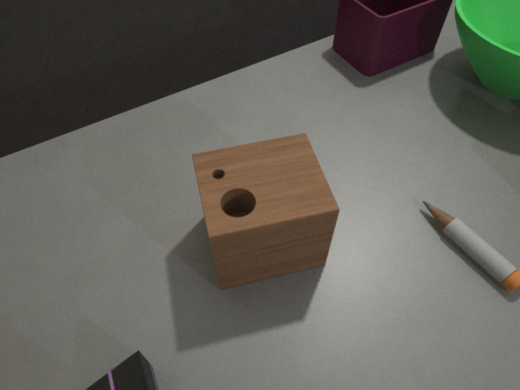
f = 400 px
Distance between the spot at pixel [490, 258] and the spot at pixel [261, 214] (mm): 185 mm
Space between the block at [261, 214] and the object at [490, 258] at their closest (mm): 99 mm
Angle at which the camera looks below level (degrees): 53 degrees
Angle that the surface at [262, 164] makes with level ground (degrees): 0 degrees
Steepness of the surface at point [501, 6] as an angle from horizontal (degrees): 57 degrees
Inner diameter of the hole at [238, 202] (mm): 23 mm
